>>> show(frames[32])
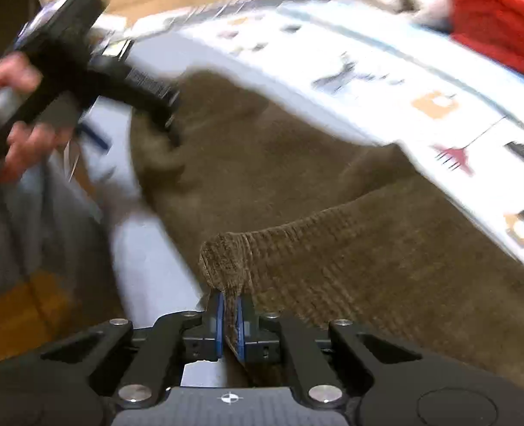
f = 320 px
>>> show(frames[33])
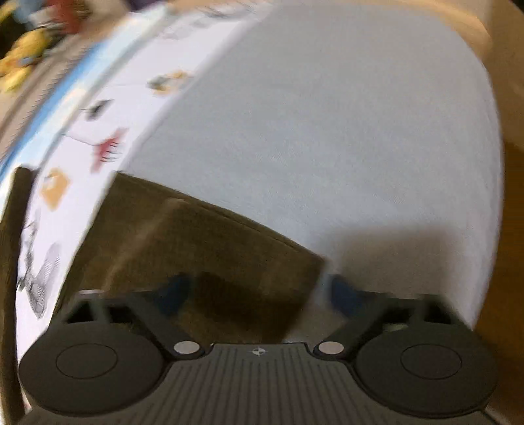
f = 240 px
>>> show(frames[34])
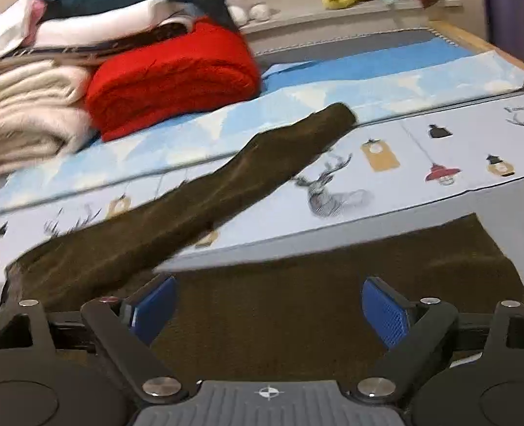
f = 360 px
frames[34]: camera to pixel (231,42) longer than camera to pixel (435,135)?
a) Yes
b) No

a

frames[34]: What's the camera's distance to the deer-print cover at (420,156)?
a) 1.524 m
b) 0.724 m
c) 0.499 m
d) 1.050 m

b

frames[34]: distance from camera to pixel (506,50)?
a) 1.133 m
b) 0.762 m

a

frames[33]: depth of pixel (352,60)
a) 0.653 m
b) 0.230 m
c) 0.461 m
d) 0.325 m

b

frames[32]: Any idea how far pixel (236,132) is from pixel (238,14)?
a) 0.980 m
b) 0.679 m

b

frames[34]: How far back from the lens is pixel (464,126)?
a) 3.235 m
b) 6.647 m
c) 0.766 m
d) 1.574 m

c

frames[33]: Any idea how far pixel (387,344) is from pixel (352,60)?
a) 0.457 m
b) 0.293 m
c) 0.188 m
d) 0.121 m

b

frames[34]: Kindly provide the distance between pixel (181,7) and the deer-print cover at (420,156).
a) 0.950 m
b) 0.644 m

a

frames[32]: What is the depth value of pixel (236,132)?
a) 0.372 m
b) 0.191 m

a

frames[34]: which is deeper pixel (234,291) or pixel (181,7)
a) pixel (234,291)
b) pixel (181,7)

b

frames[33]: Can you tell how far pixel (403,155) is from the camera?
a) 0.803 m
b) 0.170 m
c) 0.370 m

b

